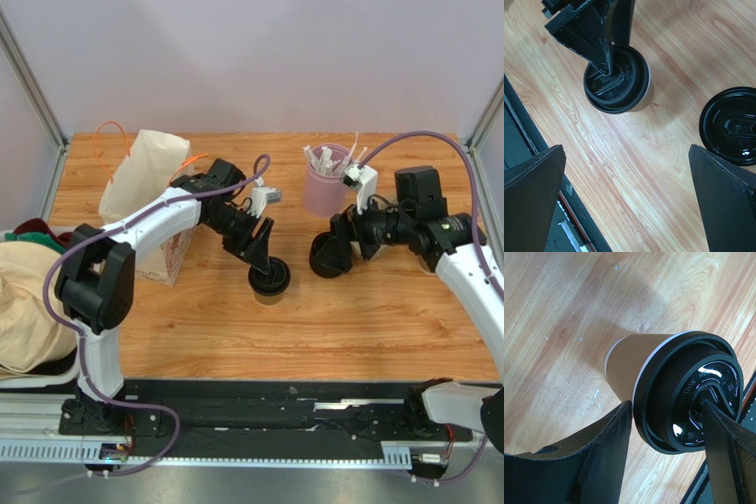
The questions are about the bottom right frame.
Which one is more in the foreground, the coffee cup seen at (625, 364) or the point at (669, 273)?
The coffee cup seen at (625, 364).
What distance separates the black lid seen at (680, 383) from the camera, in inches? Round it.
Roughly 5 in.
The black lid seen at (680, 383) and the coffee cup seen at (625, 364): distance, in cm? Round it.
Roughly 5 cm.
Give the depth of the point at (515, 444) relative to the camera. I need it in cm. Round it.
Roughly 21 cm.
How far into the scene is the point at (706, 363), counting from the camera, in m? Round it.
Roughly 0.13 m.
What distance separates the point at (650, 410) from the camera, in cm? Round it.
Roughly 13 cm.
